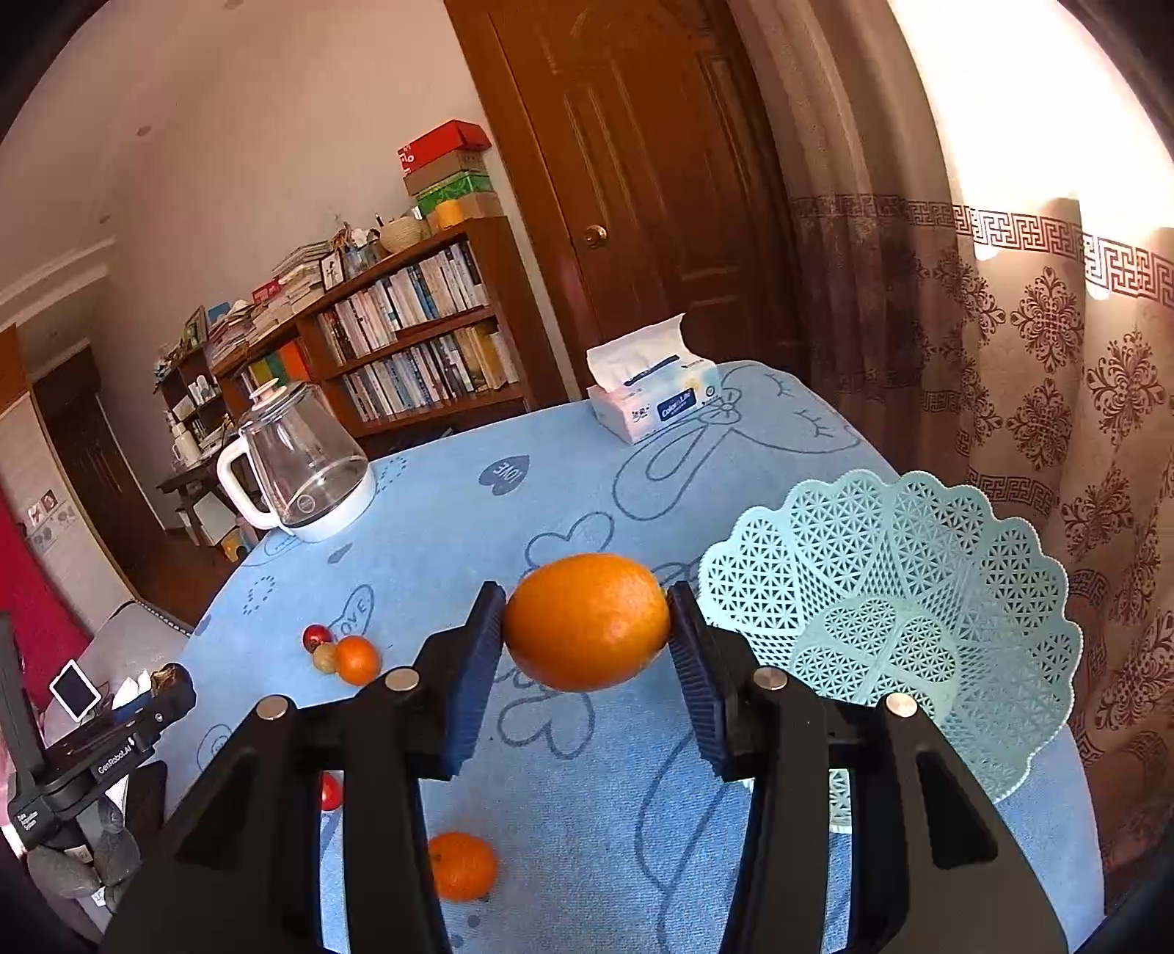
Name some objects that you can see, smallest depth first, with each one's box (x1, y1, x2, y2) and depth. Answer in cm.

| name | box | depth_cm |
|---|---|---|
| red cherry tomato | [302, 624, 333, 653] | 33.3 |
| tissue pack | [587, 313, 720, 443] | 47.5 |
| glass electric kettle | [217, 381, 376, 542] | 49.6 |
| red box | [398, 120, 491, 173] | 97.0 |
| brown wooden door | [446, 0, 805, 384] | 103.4 |
| wooden bookshelf | [213, 216, 566, 451] | 123.8 |

